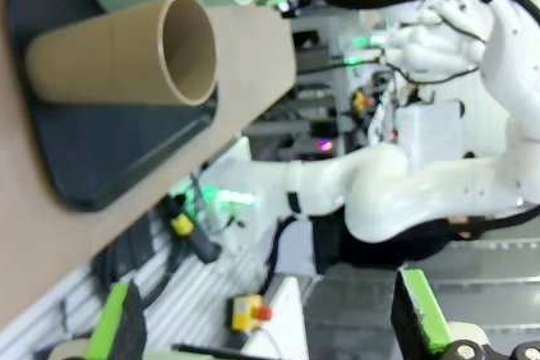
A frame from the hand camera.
- width across the tan cup at column 148, row 52: 7.2 cm
- direct distance the black tray at column 100, row 148–the tan cup at column 148, row 52: 19.9 cm
